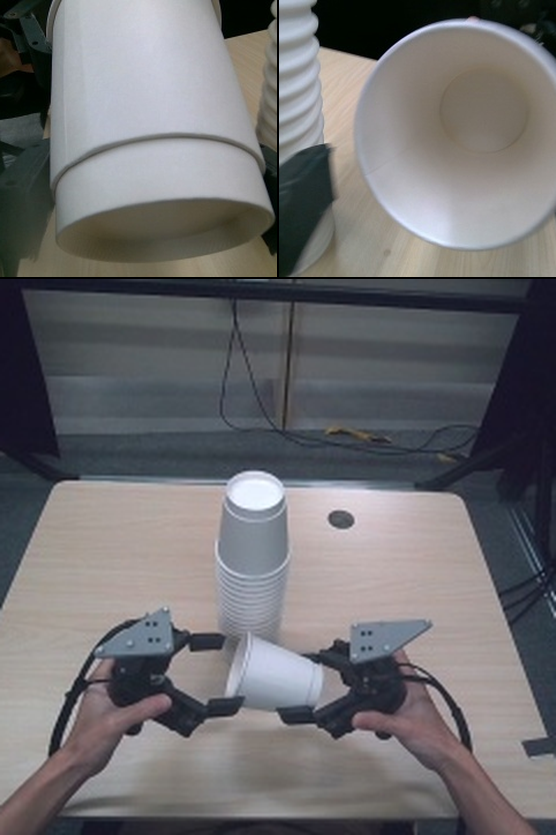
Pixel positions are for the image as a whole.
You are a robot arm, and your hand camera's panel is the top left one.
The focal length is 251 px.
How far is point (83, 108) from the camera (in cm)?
6.6
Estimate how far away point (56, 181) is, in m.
0.068
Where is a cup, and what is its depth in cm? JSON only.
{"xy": [149, 126], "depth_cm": 5.9}
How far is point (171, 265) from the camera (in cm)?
18.1
